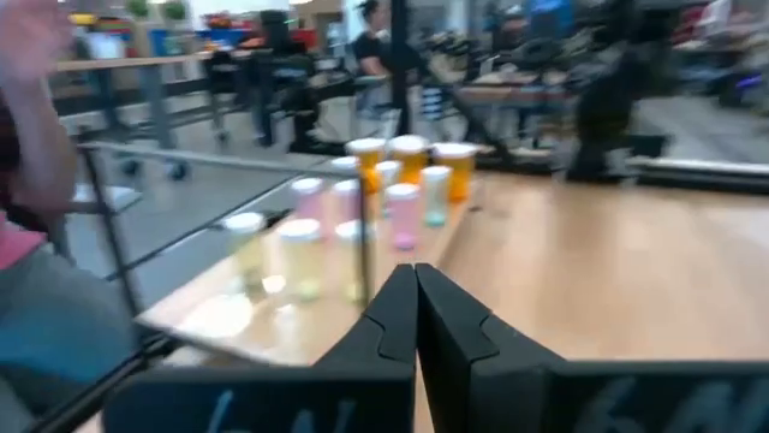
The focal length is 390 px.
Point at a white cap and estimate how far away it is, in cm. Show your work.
Location: (297, 230)
Opposite edges: (276, 230), (320, 230)
Size in pixels = 320 - 276 = 44 px
Physical size ≈ 3.3 cm
Depth = focal length × physical size / size in pixels = 390 × 3.3 / 44 = 29.2 cm
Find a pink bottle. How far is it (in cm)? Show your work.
Location: (404, 191)
Opposite edges: (402, 184), (402, 249)
Size in pixels = 249 - 184 = 65 px
Physical size ≈ 6.5 cm
Depth = focal length × physical size / size in pixels = 390 × 6.5 / 65 = 39.0 cm
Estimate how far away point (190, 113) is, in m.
4.121
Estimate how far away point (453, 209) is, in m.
0.476
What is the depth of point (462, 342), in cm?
6.8
